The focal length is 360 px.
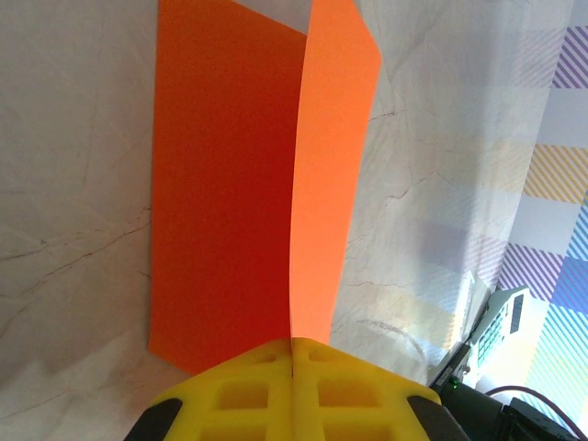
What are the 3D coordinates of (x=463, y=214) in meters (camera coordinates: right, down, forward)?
(0.159, -0.007, 0.327)

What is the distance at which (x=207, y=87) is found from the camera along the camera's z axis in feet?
0.28

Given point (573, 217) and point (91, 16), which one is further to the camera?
point (573, 217)

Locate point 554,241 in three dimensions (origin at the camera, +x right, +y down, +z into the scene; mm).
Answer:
(447, 33, 600)

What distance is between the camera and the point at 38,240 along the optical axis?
0.08 m

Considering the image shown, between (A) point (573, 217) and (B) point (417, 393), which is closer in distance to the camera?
(B) point (417, 393)

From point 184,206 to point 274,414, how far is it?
55 mm

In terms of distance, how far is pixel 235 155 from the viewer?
9.1 centimetres

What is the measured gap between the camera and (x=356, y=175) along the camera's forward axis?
16.3 cm

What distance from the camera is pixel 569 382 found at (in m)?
0.62

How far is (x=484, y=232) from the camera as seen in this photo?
16.45 inches

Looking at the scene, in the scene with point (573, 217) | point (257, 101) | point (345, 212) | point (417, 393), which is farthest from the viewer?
point (573, 217)

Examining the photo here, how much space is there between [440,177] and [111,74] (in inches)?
9.07

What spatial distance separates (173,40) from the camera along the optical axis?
8.4 cm

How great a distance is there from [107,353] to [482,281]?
0.51m

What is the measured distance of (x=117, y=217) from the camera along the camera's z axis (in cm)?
8.7

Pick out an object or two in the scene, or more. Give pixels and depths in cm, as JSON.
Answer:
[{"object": "worktop", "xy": [73, 184], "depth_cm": 7.8}]
